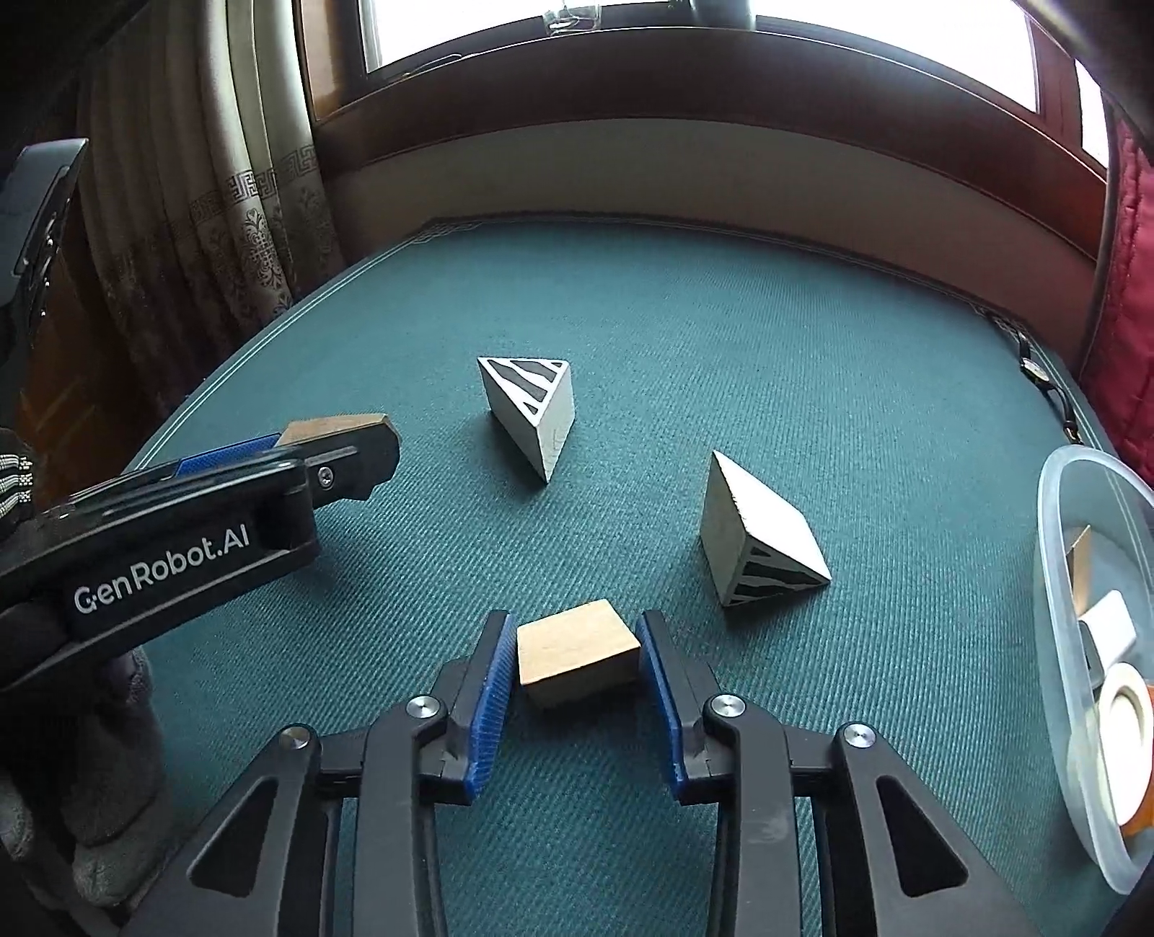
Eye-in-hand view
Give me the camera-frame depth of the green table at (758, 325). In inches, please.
approximately 9.6 inches
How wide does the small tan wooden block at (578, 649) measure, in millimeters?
approximately 32 millimeters
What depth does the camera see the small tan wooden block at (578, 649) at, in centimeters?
approximately 11.1 centimeters
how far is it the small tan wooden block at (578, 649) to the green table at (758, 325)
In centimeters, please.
approximately 22.8 centimeters
